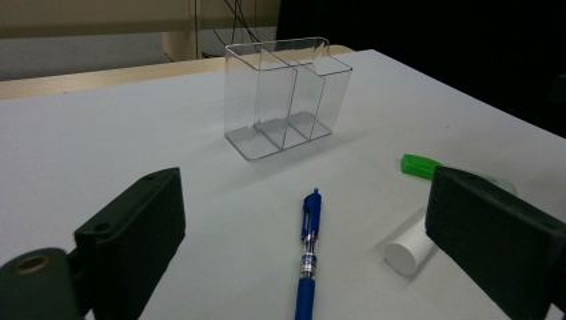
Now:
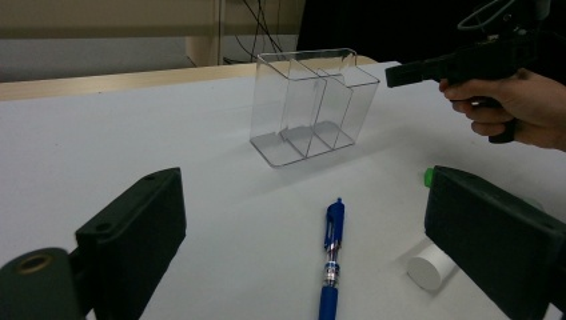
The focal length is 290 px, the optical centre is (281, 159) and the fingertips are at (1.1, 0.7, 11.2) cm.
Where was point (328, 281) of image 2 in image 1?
[305, 273]
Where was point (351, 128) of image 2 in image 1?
[327, 118]
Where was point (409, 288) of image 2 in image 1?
[386, 274]
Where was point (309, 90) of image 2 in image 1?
[280, 80]
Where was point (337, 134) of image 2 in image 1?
[313, 124]
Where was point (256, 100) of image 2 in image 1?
[228, 94]
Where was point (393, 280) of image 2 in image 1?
[370, 268]
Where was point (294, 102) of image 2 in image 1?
[266, 93]
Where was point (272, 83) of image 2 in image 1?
[242, 75]
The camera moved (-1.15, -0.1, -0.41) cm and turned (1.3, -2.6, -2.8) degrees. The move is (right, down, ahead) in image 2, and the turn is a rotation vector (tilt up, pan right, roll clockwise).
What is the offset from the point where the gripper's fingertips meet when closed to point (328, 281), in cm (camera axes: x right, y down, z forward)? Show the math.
In image 1: (305, 273)
Lens distortion: small
Without the rotation = (305, 273) rotated by (-1.3, 2.6, 2.8) degrees = (313, 283)
Parallax in x = 313 − 328 = -15 px
Pixels from centre = 313 − 281 = 32 px
Depth = (focal length × move right − pixels from centre × move ahead) / parallax = (290 × (-1.15) − 32 × (-0.41)) / (-15) = (-333.5 − (-13.12)) / (-15) = -320.38 / (-15) = 21.4 cm
Right of the camera = (x − centre x) × depth / focal length = (328 − 281) × 21.4 / 290 = 3.5 cm
Down from the camera = (y − centre y) × depth / focal length = (281 − 159) × 21.4 / 290 = 9.0 cm
Offset = (right, down, depth) − fingertips = (3.5, 9.0, 21.4) − (1.1, 0.7, 11.2) = (2.4, 8.3, 10.2) cm
Is that point where the fingertips would close? no
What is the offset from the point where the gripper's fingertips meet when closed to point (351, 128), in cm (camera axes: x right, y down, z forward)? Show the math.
In image 1: (327, 118)
Lens distortion: small
Without the rotation = (327, 118) rotated by (-1.3, 2.6, 2.8) degrees = (342, 127)
Parallax in x = 342 − 351 = -9 px, too small to triangulate
Depth by eye ≈ 33.8 cm
Right of the camera = (x − centre x) × depth / focal length = (351 − 281) × 33.8 / 290 = 8.2 cm
Down from the camera = (y − centre y) × depth / focal length = (128 − 159) × 33.8 / 290 = -3.6 cm
Offset = (right, down, depth) − fingertips = (8.2, -3.6, 33.8) − (1.1, 0.7, 11.2) = (7.1, -4.3, 22.6) cm
Is that point where the fingertips would close? no
